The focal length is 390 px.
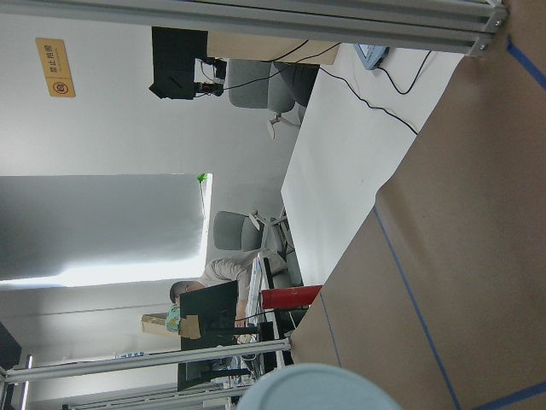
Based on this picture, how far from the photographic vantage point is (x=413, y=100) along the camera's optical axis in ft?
2.768

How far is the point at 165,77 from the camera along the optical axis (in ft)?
3.855

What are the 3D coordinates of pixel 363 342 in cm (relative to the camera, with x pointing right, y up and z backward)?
(20.0, -31.3, -88.7)

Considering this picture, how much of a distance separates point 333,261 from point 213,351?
507 millimetres

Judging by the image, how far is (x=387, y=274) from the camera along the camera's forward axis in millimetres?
778

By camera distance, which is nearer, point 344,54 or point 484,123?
point 484,123

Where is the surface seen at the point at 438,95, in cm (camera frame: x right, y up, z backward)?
(31.9, 21.1, -76.7)

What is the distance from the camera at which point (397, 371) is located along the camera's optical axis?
757 millimetres

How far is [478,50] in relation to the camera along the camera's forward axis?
0.511 metres

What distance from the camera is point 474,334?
56.1 cm

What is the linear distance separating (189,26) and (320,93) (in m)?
0.975

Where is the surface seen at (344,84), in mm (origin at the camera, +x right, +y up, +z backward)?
(207, 350, -1165)

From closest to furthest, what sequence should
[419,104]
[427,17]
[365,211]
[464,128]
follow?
1. [427,17]
2. [464,128]
3. [419,104]
4. [365,211]

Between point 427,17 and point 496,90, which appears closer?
point 427,17

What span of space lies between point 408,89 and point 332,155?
42.6 cm

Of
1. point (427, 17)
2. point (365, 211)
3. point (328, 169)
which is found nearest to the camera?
point (427, 17)

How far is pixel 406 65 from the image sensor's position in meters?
0.863

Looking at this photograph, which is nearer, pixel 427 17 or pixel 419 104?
pixel 427 17

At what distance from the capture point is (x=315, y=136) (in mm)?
1405

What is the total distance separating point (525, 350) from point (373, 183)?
0.590m

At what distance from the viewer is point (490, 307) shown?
530 mm

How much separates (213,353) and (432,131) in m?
1.036

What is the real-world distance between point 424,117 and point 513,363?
1.614ft
